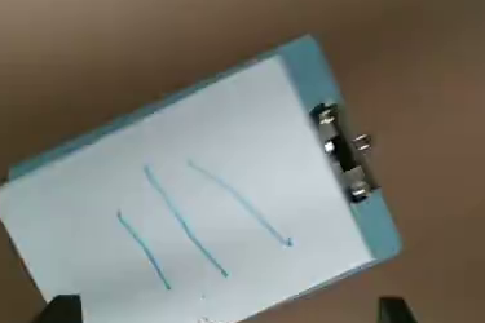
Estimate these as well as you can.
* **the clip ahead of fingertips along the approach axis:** 31.2 centimeters.
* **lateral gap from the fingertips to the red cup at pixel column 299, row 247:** No red cup in this image.
